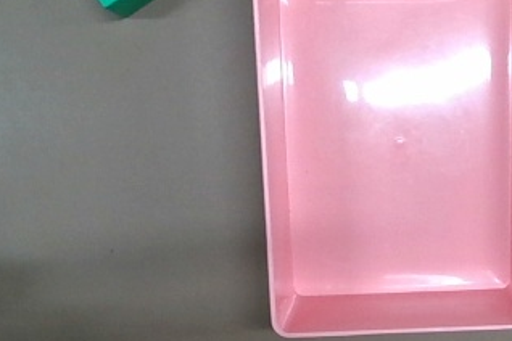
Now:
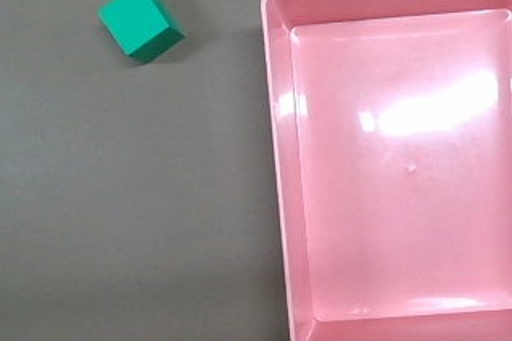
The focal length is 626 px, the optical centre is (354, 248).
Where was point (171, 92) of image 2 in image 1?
[150, 50]
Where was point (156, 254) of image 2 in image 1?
[131, 221]
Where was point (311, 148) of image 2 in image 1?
[297, 116]
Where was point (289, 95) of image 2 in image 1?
[276, 59]
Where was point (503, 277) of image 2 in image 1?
[489, 256]
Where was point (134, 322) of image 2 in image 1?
[106, 291]
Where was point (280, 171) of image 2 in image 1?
[266, 138]
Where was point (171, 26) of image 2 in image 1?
out of view
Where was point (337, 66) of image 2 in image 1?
[327, 30]
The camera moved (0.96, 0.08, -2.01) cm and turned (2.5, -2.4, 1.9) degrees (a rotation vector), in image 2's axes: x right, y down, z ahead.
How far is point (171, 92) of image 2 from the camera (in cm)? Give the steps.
Same point in image 1: (150, 50)
Lens distortion: small
Corrected for the turn = (150, 50) rotated by (-2.5, 2.4, -1.9) degrees = (175, 88)
Parallax in x = 175 − 171 = 4 px, too small to triangulate
Depth ≈ 61.9 cm
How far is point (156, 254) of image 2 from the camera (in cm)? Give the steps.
Same point in image 1: (131, 221)
Lens distortion: small
Corrected for the turn = (131, 221) rotated by (-2.5, 2.4, -1.9) degrees = (160, 255)
Parallax in x = 160 − 156 = 4 px, too small to triangulate
Depth ≈ 64.2 cm
